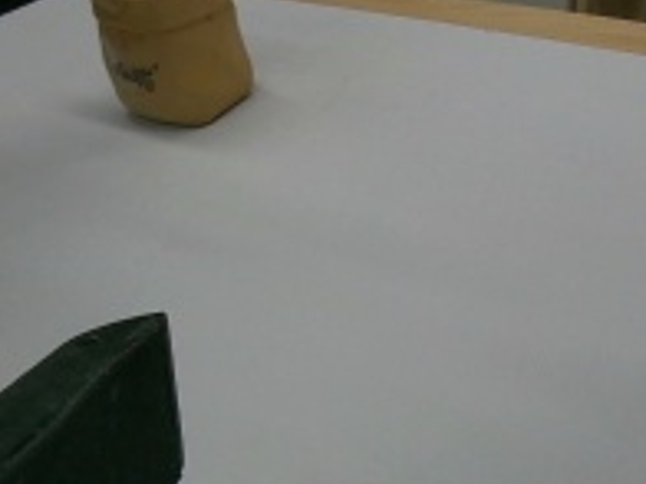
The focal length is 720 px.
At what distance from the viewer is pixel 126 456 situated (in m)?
0.08

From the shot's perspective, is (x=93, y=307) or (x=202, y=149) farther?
(x=202, y=149)

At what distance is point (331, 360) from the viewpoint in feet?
0.89

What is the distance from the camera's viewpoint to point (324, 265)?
0.32 metres

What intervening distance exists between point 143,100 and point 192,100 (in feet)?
0.10

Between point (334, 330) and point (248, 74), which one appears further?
point (248, 74)

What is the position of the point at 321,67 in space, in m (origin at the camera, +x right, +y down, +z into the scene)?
(0.001, -0.112, 0.480)

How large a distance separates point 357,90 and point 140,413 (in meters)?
0.38

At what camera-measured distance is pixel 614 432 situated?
21.9 cm

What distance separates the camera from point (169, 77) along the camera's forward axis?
0.42m

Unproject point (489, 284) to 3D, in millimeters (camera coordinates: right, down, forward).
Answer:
(68, 18, 287)

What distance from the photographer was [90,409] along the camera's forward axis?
7.5 centimetres

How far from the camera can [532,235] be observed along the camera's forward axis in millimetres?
305

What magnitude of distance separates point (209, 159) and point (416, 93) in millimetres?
126

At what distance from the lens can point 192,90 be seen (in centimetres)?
42.5

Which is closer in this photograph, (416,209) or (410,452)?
(410,452)

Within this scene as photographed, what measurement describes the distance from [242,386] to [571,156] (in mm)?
198

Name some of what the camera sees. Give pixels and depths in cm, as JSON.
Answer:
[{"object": "cup", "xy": [169, 37], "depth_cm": 40.8}]
